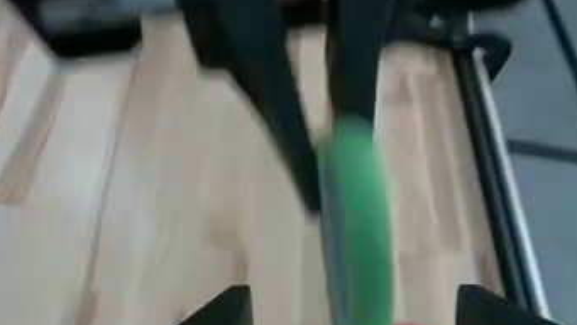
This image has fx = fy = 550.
depth to point (259, 263):
45 cm
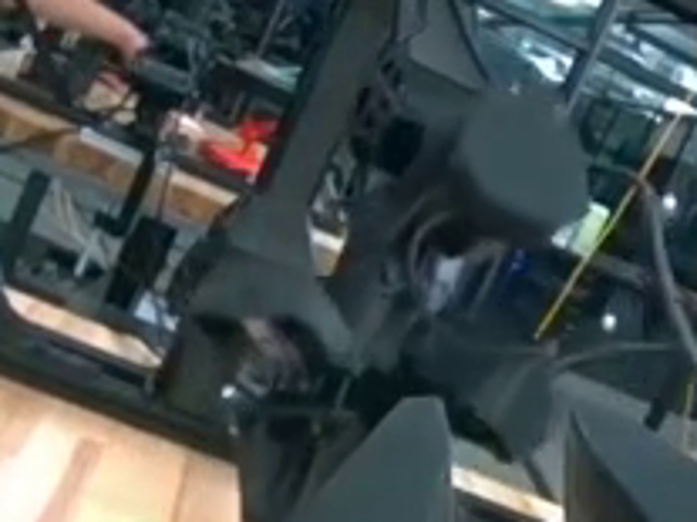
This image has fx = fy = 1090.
depth to point (351, 426):
43 cm
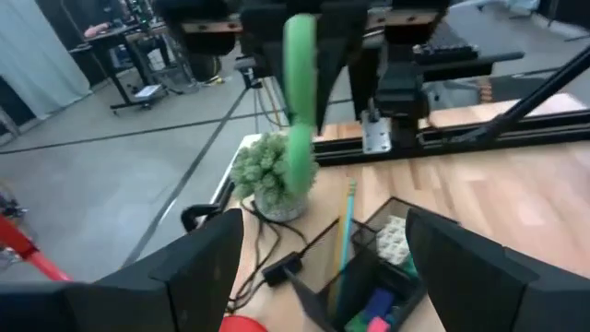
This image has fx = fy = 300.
depth to point (162, 142):
301 cm
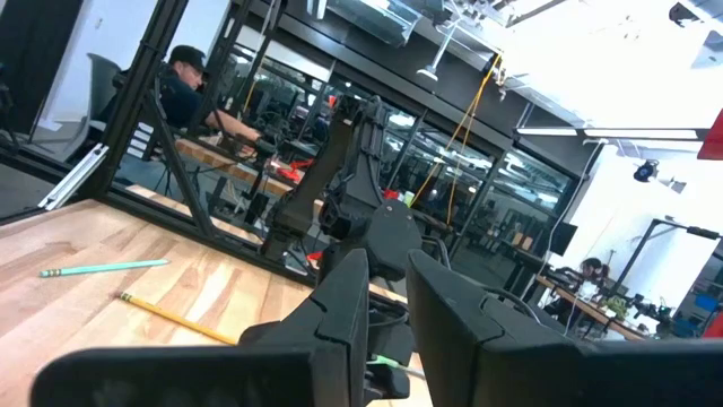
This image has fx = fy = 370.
depth to point (564, 103):
427 cm
